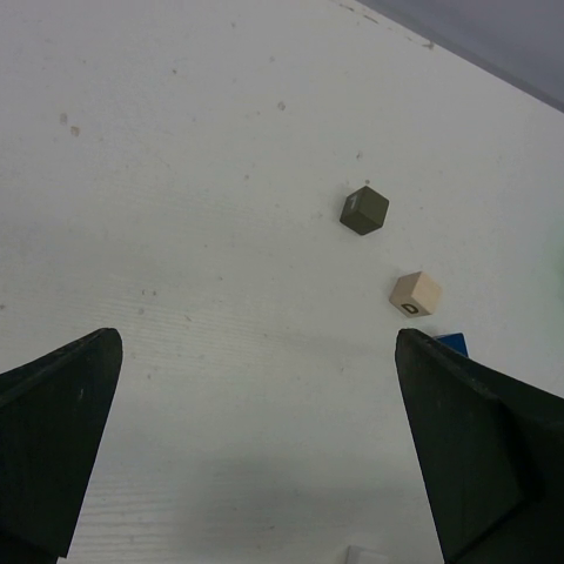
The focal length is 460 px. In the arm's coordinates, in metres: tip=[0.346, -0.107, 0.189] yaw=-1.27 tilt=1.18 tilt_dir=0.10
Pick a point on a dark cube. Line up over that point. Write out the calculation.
Dark cube: at (363, 214)
Going straight down, the gripper lands at: (139, 393)
Gap right in the image ~ 0.173 m
Gap up in the image ~ 0.156 m
Image right, in the arm's axes = (cos(yaw), sin(yaw)) = (cos(-1.27), sin(-1.27)) = (0.296, -0.955)
Image up, in the arm's axes = (-sin(yaw), cos(yaw)) = (0.955, 0.296)
Move = gap right * image right + gap up * image up = 0.173 * (0.296, -0.955) + 0.156 * (0.955, 0.296) = (0.200, -0.119) m
Target = tip + move = (0.346, -0.107) + (0.200, -0.119) = (0.546, -0.226) m
Length of the move = sqrt(0.200**2 + (-0.119)**2) = 0.233 m
Already lined up (within 0.02 m)? 0.233 >= 0.02, so no
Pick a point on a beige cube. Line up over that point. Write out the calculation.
Beige cube: at (416, 294)
Going straight down, the gripper lands at: (139, 393)
Gap right in the image ~ 0.231 m
Gap up in the image ~ 0.092 m
Image right, in the arm's axes = (cos(yaw), sin(yaw)) = (cos(-1.27), sin(-1.27)) = (0.296, -0.955)
Image up, in the arm's axes = (-sin(yaw), cos(yaw)) = (0.955, 0.296)
Move = gap right * image right + gap up * image up = 0.231 * (0.296, -0.955) + 0.092 * (0.955, 0.296) = (0.156, -0.193) m
Target = tip + move = (0.346, -0.107) + (0.156, -0.193) = (0.502, -0.300) m
Length of the move = sqrt(0.156**2 + (-0.193)**2) = 0.248 m
Already lined up (within 0.02 m)? 0.248 >= 0.02, so no
